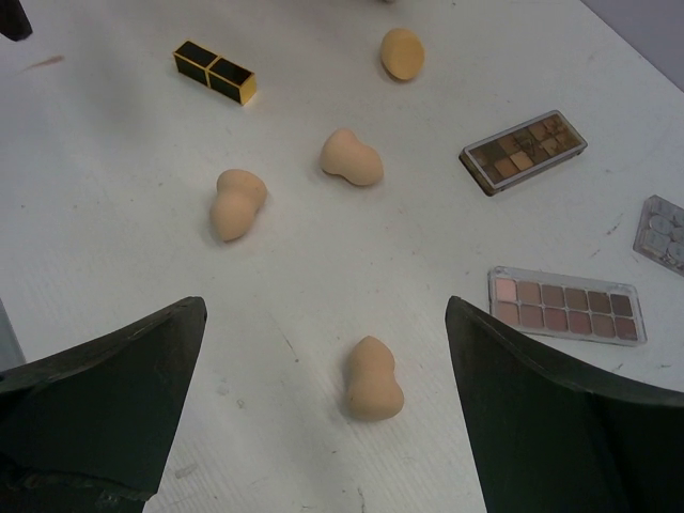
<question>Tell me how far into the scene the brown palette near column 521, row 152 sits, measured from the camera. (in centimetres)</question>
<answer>40.5 cm</answer>
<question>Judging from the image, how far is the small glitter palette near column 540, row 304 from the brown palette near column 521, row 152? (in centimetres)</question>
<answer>15.4 cm</answer>
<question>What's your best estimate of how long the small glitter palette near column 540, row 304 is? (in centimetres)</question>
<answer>13.3 cm</answer>
